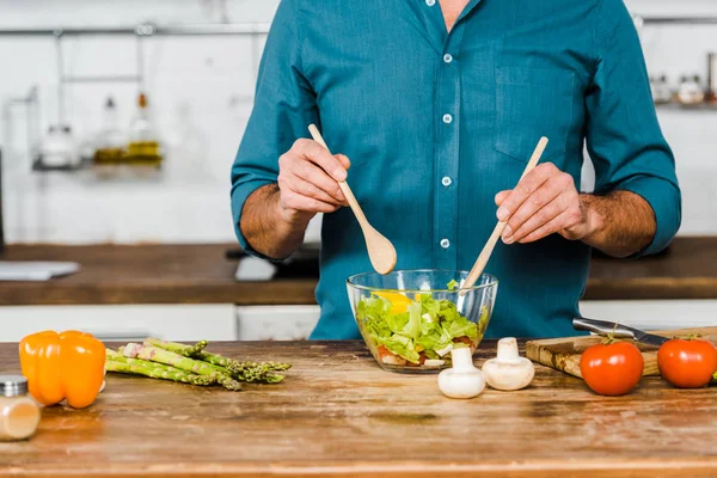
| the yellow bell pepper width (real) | 0.09 m. |
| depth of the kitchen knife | 1.95 m. |
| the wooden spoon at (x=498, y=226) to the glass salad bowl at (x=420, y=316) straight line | 0.16 m. |
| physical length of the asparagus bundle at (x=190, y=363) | 0.22 m. |
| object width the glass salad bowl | 0.17 m. |
